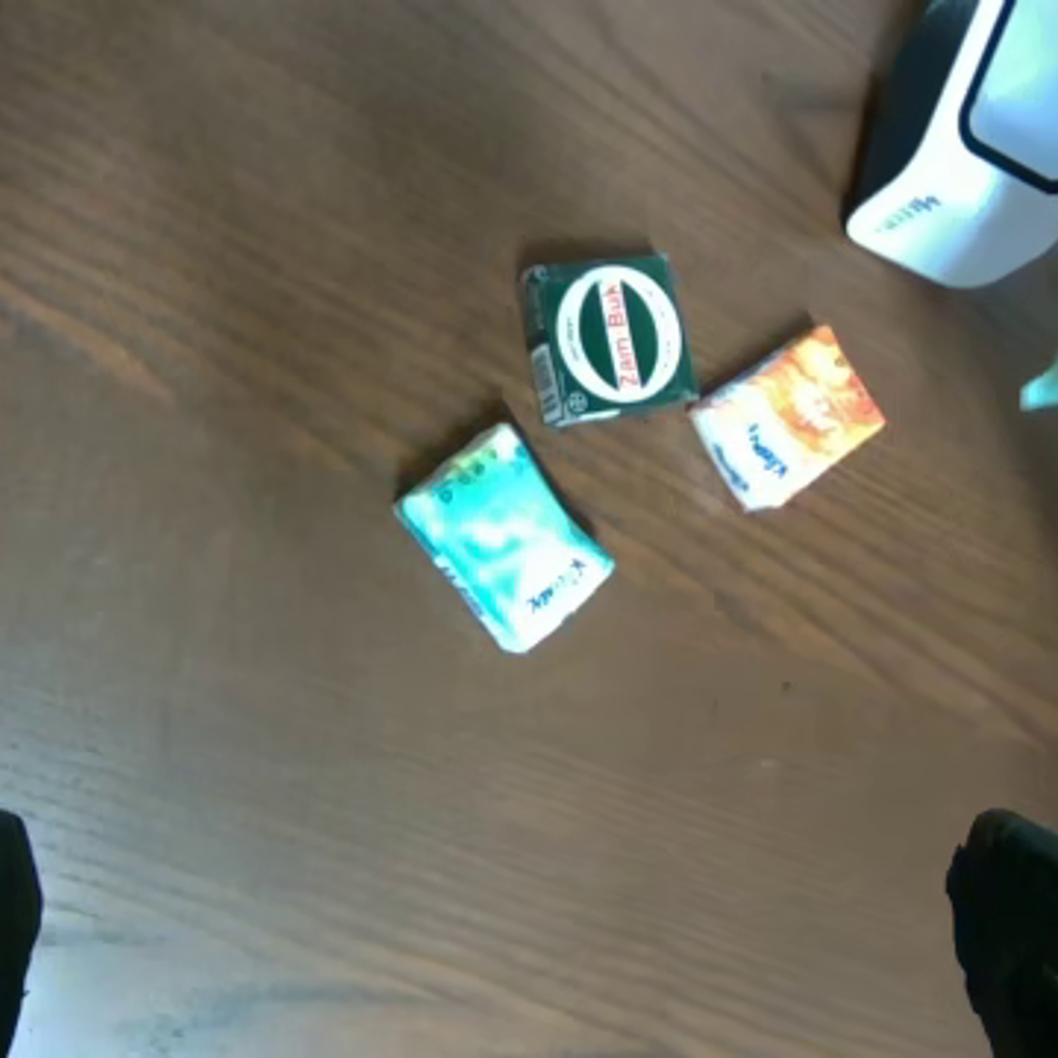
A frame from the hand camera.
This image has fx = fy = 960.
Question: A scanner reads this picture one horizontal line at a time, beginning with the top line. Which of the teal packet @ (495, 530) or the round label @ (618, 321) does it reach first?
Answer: the round label

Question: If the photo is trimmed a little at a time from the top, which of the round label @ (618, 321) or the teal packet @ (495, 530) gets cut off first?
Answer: the round label

